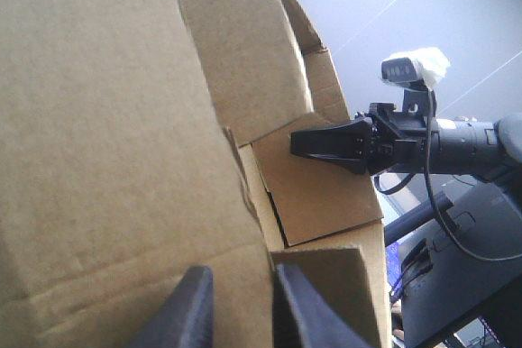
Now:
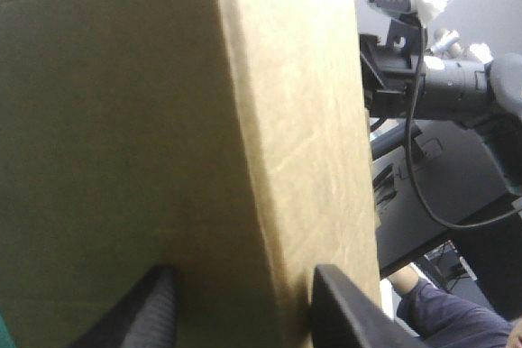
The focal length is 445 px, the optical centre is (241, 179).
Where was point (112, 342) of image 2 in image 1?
on the gripper
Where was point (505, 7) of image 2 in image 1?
[520, 103]
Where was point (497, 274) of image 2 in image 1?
out of view
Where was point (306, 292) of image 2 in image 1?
moved
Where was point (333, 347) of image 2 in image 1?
on the gripper
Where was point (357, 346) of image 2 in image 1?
on the gripper
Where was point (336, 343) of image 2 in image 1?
on the gripper
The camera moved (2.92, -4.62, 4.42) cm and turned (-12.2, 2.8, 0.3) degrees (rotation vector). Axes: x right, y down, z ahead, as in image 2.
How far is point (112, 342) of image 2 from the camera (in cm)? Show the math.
In image 1: it moves with the camera, so can't triangulate
Depth ≈ 8.0 cm
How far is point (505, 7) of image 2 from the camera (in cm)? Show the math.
In image 1: (520, 103)
Lens distortion: small
With the camera's turn undone = (520, 103) rotated by (12.2, -2.8, -0.3) degrees = (506, 3)
Shift in y = 3 - 7 = -4 px, too small to triangulate
Depth ≈ 245.5 cm
